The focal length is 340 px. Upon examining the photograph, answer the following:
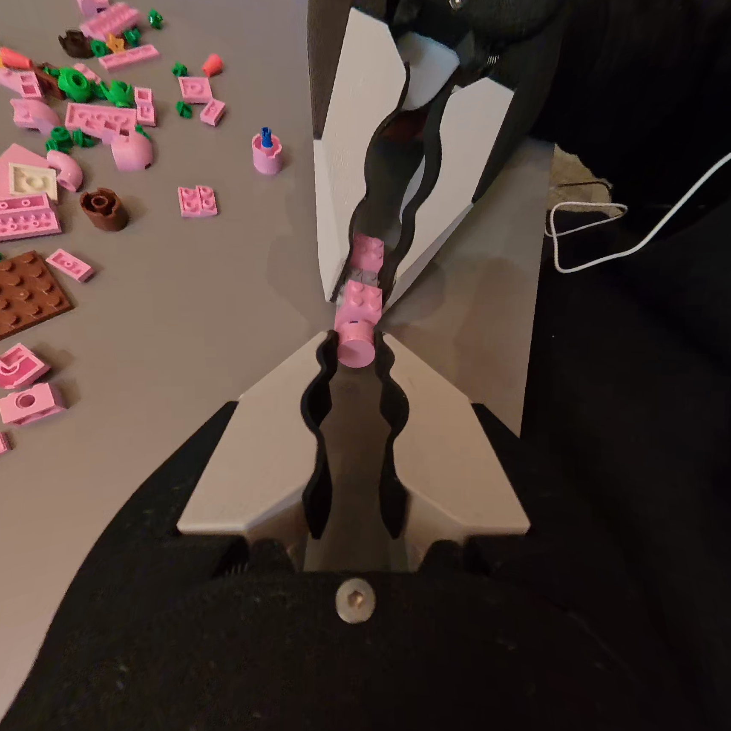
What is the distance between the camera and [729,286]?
141 mm

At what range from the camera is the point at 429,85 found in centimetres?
15.0

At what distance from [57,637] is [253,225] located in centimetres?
17.5

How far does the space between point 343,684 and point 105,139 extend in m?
0.24

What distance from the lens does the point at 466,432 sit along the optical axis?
0.09m

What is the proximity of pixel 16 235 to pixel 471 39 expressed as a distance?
0.20m

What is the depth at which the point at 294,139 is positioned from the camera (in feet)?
0.68

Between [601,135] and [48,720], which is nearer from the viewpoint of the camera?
[48,720]

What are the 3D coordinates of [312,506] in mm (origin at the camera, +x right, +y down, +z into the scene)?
(-11, 29, 69)

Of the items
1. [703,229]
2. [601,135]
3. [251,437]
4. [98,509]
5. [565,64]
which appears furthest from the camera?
[601,135]

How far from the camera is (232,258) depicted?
0.566 feet

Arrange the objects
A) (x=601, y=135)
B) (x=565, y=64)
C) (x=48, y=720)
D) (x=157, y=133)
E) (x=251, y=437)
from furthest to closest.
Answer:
1. (x=601, y=135)
2. (x=565, y=64)
3. (x=157, y=133)
4. (x=251, y=437)
5. (x=48, y=720)

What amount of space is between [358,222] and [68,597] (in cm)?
19.0

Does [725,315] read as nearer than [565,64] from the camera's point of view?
Yes

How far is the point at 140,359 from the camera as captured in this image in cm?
14.7

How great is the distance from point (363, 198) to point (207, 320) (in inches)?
3.50

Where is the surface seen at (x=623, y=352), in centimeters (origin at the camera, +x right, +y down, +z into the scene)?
(12.5, -0.6, 16.9)

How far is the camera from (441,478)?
2.88 inches

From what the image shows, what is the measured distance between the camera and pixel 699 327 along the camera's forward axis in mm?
150

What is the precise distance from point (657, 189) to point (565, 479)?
9.74 inches

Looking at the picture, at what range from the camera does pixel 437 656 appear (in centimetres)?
4.5

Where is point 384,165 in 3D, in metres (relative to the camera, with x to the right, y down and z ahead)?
(0.011, -0.126, 0.216)

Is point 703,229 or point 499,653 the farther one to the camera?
point 703,229
